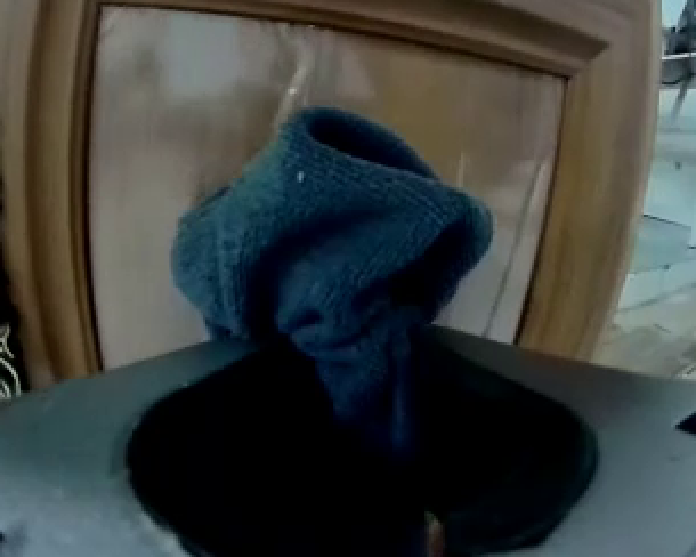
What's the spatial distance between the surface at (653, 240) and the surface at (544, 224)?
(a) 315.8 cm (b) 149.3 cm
b
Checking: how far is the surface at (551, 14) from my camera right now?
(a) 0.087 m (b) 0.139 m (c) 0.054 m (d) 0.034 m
a
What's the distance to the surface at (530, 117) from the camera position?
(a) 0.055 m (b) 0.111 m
b
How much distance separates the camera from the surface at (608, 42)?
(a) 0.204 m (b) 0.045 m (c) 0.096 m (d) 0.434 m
c
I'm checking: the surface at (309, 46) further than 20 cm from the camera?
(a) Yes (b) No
b
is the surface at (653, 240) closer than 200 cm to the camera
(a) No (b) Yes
b
